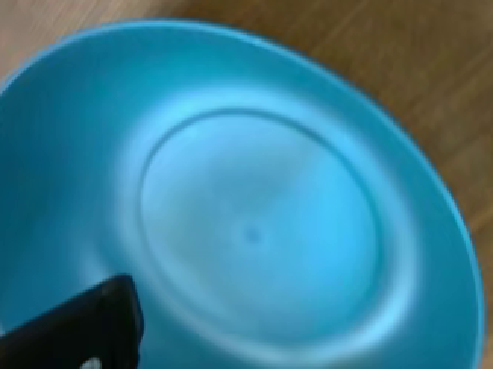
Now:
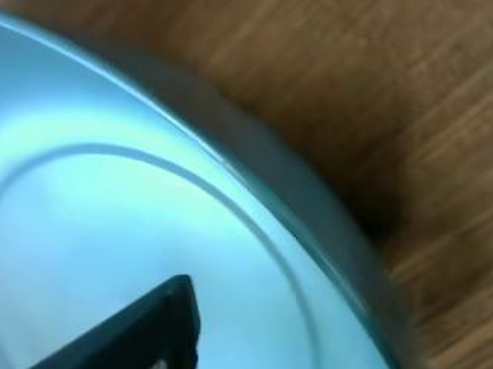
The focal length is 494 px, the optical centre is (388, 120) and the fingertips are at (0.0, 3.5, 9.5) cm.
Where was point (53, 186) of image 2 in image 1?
[199, 138]
